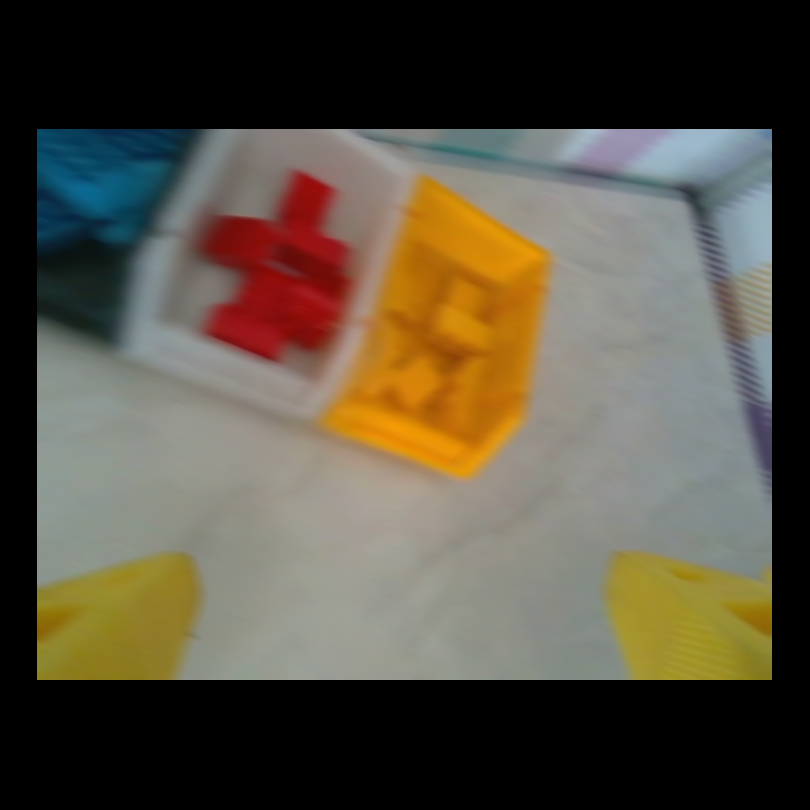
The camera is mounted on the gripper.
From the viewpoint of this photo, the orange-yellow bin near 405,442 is 32 cm away.
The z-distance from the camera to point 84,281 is 28 cm.
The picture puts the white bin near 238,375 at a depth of 28 cm.
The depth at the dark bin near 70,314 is 28 cm.
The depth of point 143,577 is 8 cm.
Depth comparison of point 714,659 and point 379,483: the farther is point 379,483.
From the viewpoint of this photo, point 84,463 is 27 cm away.
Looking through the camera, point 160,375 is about 29 cm away.
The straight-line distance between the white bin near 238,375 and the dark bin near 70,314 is 11 cm.
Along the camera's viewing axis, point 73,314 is 28 cm out.
